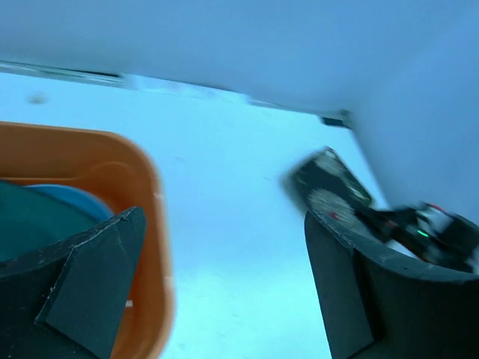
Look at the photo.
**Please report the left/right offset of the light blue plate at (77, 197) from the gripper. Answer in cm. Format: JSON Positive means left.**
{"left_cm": 20.8}

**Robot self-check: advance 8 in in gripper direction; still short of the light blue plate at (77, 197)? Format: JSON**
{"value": false}

